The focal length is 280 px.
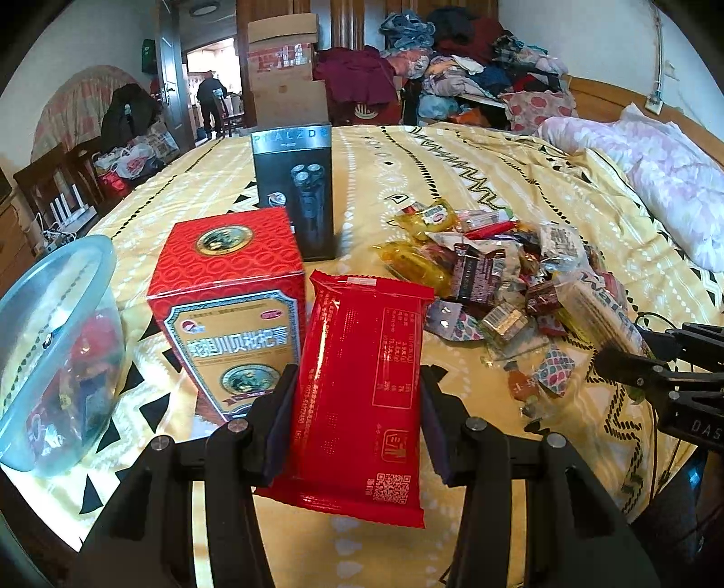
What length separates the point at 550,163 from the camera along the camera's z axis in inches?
26.88

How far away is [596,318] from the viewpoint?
0.123m

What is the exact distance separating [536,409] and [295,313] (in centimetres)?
23.8

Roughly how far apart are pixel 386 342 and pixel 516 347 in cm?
22.5

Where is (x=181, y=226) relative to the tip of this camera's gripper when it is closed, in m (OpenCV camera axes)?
(-0.106, -0.079, 0.006)

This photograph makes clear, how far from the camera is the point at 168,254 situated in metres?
0.116

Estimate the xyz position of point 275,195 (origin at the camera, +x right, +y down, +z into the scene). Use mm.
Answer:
(-105, -132, 316)

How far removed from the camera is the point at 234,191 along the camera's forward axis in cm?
55.9

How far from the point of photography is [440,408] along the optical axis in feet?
0.284

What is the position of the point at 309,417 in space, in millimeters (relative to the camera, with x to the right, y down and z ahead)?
(-19, 42, 95)

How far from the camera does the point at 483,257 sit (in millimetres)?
310

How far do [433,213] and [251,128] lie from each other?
1.683m

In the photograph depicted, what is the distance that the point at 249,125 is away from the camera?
1534 millimetres

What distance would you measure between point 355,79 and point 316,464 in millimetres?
1689

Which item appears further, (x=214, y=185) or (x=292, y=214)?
(x=214, y=185)

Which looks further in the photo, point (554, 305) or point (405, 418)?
point (554, 305)

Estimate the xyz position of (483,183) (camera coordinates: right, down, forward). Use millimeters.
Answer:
(307, -295, 605)

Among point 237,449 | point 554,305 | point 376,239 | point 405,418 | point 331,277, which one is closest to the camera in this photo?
point 237,449

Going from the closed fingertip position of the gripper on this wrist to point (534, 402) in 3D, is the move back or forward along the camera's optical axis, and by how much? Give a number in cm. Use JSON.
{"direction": "forward", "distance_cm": 9.0}

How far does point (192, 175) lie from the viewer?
656 mm

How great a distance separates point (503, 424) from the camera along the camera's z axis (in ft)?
0.688

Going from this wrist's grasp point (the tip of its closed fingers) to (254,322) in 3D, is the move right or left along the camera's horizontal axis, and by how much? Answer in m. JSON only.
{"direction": "left", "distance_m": 0.050}

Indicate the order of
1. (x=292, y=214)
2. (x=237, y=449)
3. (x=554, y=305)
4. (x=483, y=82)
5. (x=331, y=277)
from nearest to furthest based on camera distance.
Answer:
(x=237, y=449) → (x=331, y=277) → (x=554, y=305) → (x=292, y=214) → (x=483, y=82)

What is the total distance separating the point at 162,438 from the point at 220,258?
84mm

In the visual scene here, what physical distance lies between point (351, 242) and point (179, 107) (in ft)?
8.142

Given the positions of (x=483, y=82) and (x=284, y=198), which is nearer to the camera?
(x=284, y=198)

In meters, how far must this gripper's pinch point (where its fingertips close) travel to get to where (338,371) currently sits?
0.027
